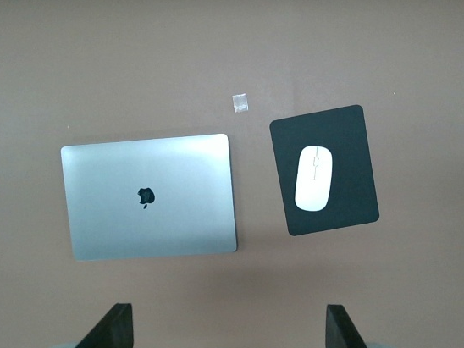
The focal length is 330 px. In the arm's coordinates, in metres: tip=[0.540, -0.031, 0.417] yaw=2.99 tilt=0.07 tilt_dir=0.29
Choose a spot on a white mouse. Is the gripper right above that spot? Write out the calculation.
White mouse: pixel (314, 171)
Going straight down, the gripper lands at: (259, 195)
Gap right in the image ≈ 0.097 m
Gap up in the image ≈ 0.041 m
Image right, in the arm's axes = (cos(yaw), sin(yaw)) = (cos(2.99), sin(2.99)) = (-0.989, 0.151)
Image up, in the arm's axes = (-sin(yaw), cos(yaw)) = (-0.151, -0.989)
Move = gap right * image right + gap up * image up = 0.097 * (-0.989, 0.151) + 0.041 * (-0.151, -0.989) = (-0.102, -0.026) m
Goal = tip + move = (0.540, -0.031) + (-0.102, -0.026) = (0.438, -0.057) m
Distance to move = sqrt((-0.102)^2 + (-0.026)^2) = 0.105 m
Lined up (within 0.02 m)? 0.105 >= 0.02, so no
